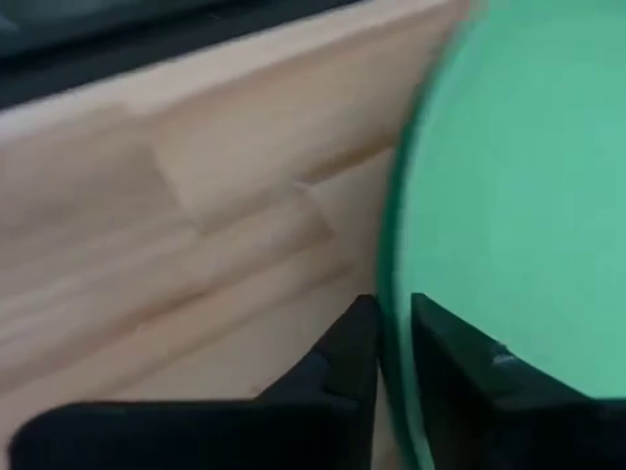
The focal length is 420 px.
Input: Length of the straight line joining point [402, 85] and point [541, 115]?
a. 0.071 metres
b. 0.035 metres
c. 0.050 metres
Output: c.
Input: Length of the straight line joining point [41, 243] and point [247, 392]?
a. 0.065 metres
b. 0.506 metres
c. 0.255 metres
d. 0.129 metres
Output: a.
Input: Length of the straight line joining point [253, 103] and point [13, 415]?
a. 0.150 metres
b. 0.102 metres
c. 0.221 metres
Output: b.
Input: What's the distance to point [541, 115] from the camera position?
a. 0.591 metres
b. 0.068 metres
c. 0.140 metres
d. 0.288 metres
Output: c.
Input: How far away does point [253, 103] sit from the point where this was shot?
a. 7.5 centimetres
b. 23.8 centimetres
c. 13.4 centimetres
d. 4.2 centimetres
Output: c.
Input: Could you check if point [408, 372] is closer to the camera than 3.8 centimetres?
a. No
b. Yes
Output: a.
